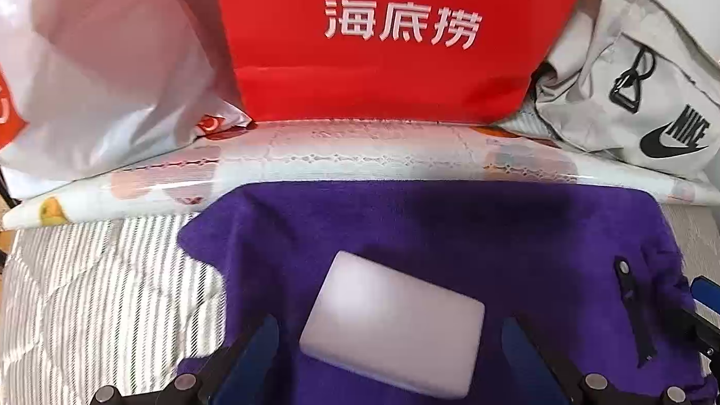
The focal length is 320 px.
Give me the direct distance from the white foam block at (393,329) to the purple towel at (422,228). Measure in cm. Straight line: 6.8 cm.
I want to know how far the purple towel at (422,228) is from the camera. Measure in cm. About 18.7 cm from the camera.
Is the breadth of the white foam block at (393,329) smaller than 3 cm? Nope
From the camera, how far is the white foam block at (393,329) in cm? Looks like 13.9 cm.
